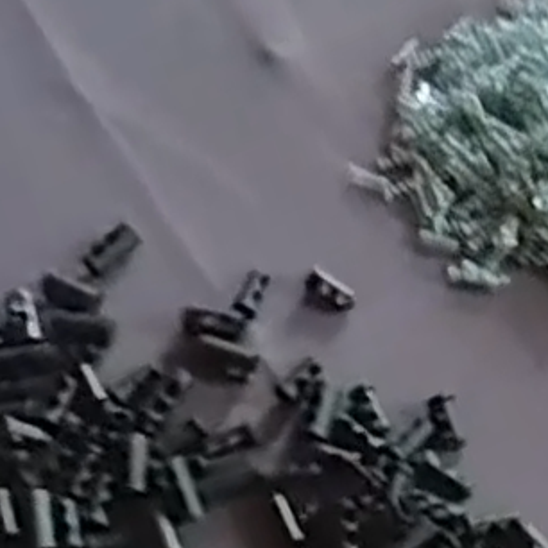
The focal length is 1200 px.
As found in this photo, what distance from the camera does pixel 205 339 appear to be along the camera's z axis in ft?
1.200

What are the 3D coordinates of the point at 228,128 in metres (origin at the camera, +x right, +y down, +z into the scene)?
(-0.015, -0.049, 0.415)

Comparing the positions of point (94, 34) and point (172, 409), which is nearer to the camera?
point (172, 409)

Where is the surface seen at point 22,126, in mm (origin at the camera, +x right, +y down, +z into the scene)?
(-84, -49, 423)

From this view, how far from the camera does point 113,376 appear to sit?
14.23 inches

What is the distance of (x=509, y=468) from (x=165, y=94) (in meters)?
0.181

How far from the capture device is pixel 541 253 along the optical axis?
368mm

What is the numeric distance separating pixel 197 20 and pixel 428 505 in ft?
0.669

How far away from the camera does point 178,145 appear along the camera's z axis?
41.3 cm

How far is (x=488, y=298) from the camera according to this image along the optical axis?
0.365 m

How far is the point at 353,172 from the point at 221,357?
80 millimetres

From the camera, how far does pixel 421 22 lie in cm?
43.3

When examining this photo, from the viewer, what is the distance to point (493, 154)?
38.4 cm

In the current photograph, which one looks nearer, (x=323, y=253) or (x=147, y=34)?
(x=323, y=253)

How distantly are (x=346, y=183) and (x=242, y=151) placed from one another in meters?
0.038

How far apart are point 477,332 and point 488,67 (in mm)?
98

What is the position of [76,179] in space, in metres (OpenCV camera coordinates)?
(-0.064, -0.030, 0.407)

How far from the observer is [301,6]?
1.443 ft

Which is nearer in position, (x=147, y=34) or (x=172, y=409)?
(x=172, y=409)

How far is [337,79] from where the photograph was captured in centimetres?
42.0
